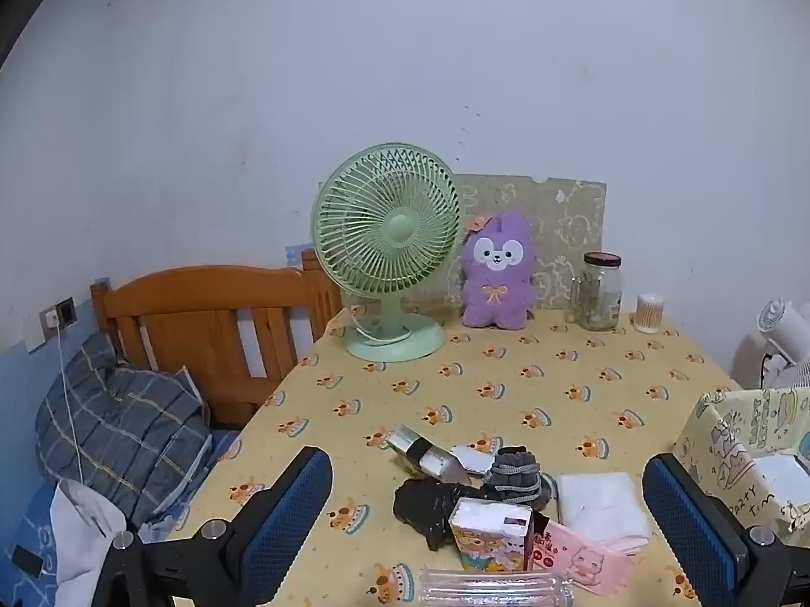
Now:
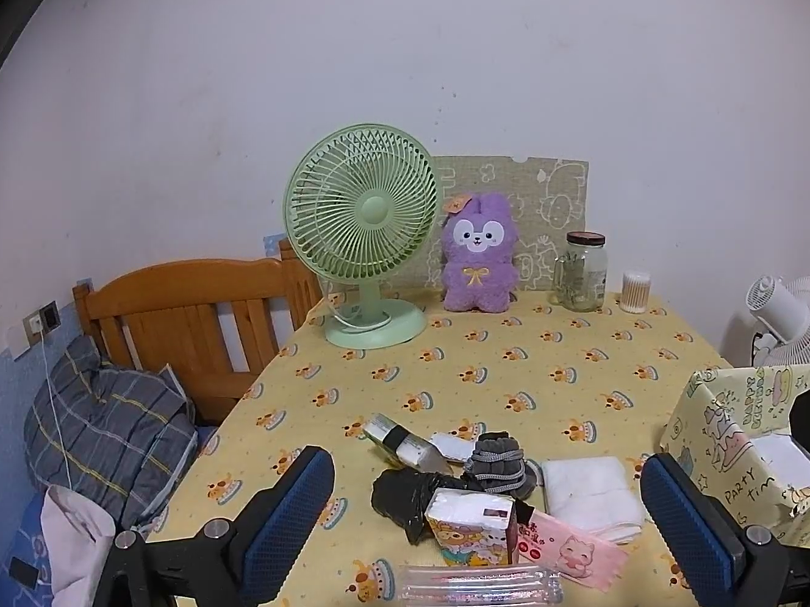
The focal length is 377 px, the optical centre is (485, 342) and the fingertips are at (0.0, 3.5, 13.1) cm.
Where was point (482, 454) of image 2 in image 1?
[501, 467]
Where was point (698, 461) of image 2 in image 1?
[704, 478]
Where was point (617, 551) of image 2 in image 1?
[625, 561]
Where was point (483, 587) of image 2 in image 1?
[499, 591]
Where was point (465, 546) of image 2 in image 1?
[484, 552]
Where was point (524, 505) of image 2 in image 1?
[540, 515]
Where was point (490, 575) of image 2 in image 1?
[506, 580]
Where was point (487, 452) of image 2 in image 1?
[506, 465]
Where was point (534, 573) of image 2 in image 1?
[547, 579]
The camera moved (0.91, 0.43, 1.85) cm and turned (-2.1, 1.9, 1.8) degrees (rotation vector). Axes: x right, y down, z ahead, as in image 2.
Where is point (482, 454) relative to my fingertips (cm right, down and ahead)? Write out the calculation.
Match in image 1: (501, 467)
Lens distortion: too large to triangulate
Depth by eye ≈ 29.1 cm
Right of the camera ≈ -0.2 cm
Down from the camera ≈ 8.9 cm
Offset = (right, down, depth) - fingertips = (-0.2, 8.9, 29.1) - (0.0, 3.5, 13.1) = (-0.2, 5.4, 16.0) cm
Would closing now pinch that exact spot? no
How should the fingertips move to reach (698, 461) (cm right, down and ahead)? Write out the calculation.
Match in image 1: (704, 478)
Lens distortion: too large to triangulate
Depth by eye ≈ 26.6 cm
Right of the camera ≈ 17.8 cm
Down from the camera ≈ 9.8 cm
Offset = (right, down, depth) - fingertips = (17.8, 9.8, 26.6) - (0.0, 3.5, 13.1) = (17.8, 6.3, 13.5) cm
Would closing now pinch that exact spot? no
